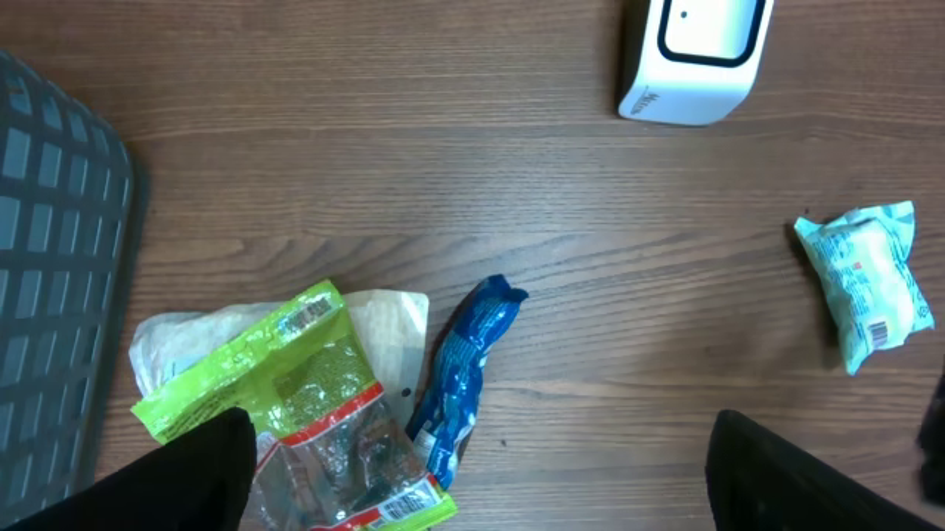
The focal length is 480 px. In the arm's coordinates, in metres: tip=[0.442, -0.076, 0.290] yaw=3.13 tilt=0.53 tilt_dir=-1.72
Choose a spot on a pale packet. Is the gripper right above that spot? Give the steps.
Pale packet: pixel (387, 328)
Going straight down, the gripper lands at: (442, 332)
Gap right in the image ≈ -0.043 m
Gap up in the image ≈ 0.004 m
Image right, in the arm's axes = (cos(yaw), sin(yaw)) = (cos(3.13), sin(3.13)) = (-1.000, 0.012)
Image up, in the arm's axes = (-sin(yaw), cos(yaw)) = (-0.012, -1.000)
Move = gap right · image right + gap up · image up = -0.043 · (-1.000, 0.012) + 0.004 · (-0.012, -1.000) = (0.043, -0.005) m
New position = tip + move = (0.442, -0.076) + (0.043, -0.005) = (0.485, -0.081) m
Length of the move = √(0.043² + (-0.005)²) = 0.043 m
Lined up (within 0.02 m)? 0.043 ≥ 0.02, so no
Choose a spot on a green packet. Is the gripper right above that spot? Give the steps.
Green packet: pixel (281, 376)
Going straight down, the gripper lands at: (442, 332)
Gap right in the image ≈ -0.108 m
Gap up in the image ≈ -0.025 m
Image right, in the arm's axes = (cos(yaw), sin(yaw)) = (cos(3.13), sin(3.13)) = (-1.000, 0.012)
Image up, in the arm's axes = (-sin(yaw), cos(yaw)) = (-0.012, -1.000)
Move = gap right · image right + gap up · image up = -0.108 · (-1.000, 0.012) + (-0.025) · (-0.012, -1.000) = (0.108, 0.024) m
New position = tip + move = (0.442, -0.076) + (0.108, 0.024) = (0.550, -0.052) m
Length of the move = √(0.108² + 0.024²) = 0.111 m
Lined up (within 0.02 m)? 0.111 ≥ 0.02, so no
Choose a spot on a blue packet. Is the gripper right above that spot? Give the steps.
Blue packet: pixel (464, 369)
Going straight down, the gripper lands at: (442, 332)
Gap right in the image ≈ 0.015 m
Gap up in the image ≈ -0.024 m
Image right, in the arm's axes = (cos(yaw), sin(yaw)) = (cos(3.13), sin(3.13)) = (-1.000, 0.012)
Image up, in the arm's axes = (-sin(yaw), cos(yaw)) = (-0.012, -1.000)
Move = gap right · image right + gap up · image up = 0.015 · (-1.000, 0.012) + (-0.024) · (-0.012, -1.000) = (-0.015, 0.024) m
New position = tip + move = (0.442, -0.076) + (-0.015, 0.024) = (0.427, -0.052) m
Length of the move = √((-0.015)² + 0.024²) = 0.028 m
Lined up (within 0.02 m)? 0.028 ≥ 0.02, so no
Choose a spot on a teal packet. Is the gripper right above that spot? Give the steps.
Teal packet: pixel (868, 283)
Going straight down, the gripper lands at: (442, 332)
Gap right in the image ≈ 0.328 m
Gap up in the image ≈ 0.043 m
Image right, in the arm's axes = (cos(yaw), sin(yaw)) = (cos(3.13), sin(3.13)) = (-1.000, 0.012)
Image up, in the arm's axes = (-sin(yaw), cos(yaw)) = (-0.012, -1.000)
Move = gap right · image right + gap up · image up = 0.328 · (-1.000, 0.012) + 0.043 · (-0.012, -1.000) = (-0.329, -0.039) m
New position = tip + move = (0.442, -0.076) + (-0.329, -0.039) = (0.113, -0.115) m
Length of the move = √((-0.329)² + (-0.039)²) = 0.331 m
Lined up (within 0.02 m)? 0.331 ≥ 0.02, so no
